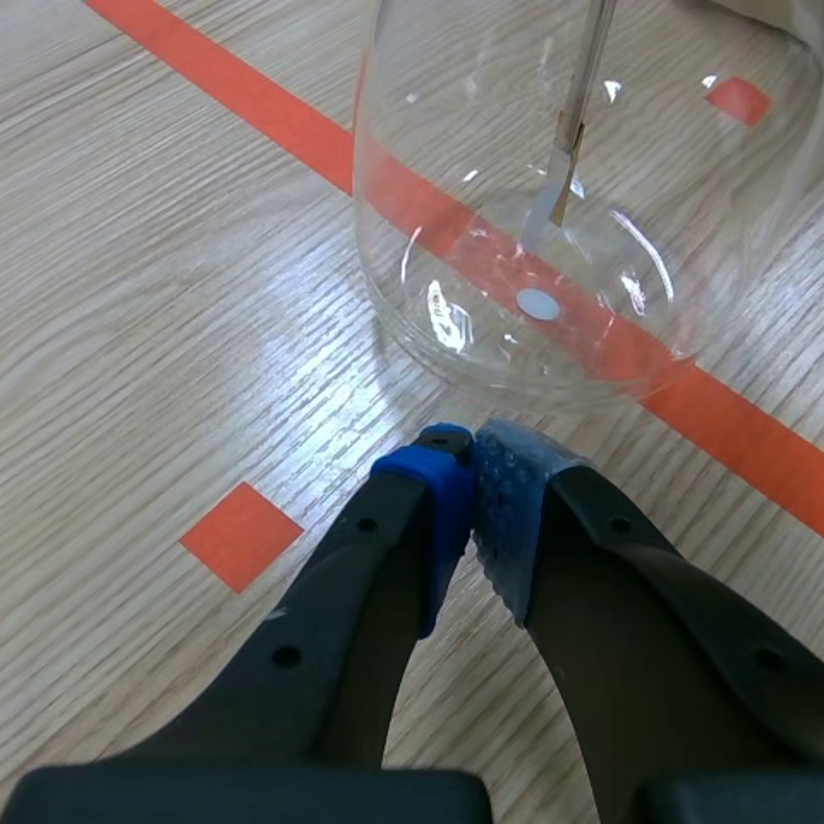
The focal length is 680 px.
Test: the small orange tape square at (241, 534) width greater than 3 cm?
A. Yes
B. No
B

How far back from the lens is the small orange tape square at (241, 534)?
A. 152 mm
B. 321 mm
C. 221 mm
A

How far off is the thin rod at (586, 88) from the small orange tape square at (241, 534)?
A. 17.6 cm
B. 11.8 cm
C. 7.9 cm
B

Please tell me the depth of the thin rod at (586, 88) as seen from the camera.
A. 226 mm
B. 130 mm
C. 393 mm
B

